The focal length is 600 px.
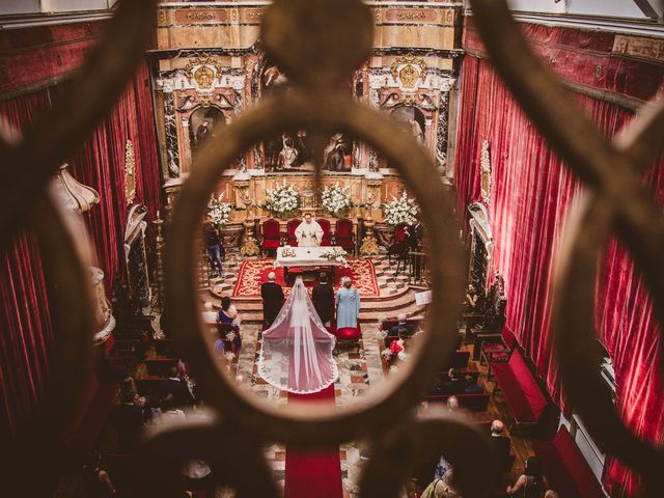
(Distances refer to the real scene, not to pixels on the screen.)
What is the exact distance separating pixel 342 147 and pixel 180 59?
4.98 meters

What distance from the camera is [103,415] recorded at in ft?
29.3

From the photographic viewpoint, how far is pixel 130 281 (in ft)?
41.6

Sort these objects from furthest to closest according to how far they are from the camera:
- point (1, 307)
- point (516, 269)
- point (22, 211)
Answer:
point (516, 269) → point (1, 307) → point (22, 211)

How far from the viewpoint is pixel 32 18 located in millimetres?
8609

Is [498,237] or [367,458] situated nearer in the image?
[367,458]

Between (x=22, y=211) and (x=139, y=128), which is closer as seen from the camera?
(x=22, y=211)

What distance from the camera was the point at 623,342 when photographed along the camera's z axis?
7.02 meters

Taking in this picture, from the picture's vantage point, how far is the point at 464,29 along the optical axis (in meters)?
15.1

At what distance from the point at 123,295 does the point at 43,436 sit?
11.3 meters

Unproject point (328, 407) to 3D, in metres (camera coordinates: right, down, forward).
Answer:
(0.00, 0.21, 0.78)

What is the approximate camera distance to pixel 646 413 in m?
6.32

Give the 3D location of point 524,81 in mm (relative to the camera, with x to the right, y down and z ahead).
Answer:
(235, -205, 729)

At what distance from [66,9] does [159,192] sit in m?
6.27

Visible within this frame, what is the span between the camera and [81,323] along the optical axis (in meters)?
0.73

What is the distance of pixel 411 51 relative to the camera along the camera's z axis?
15883 mm

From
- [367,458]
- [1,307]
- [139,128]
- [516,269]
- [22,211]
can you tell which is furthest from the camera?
[139,128]

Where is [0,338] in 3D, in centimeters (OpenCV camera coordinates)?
(-383, 104, 689)

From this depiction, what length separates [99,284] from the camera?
315 inches

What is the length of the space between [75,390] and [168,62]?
53.1 feet

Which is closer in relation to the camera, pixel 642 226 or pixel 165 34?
pixel 642 226

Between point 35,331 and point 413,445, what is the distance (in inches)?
320

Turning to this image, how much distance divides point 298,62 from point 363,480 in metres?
0.57
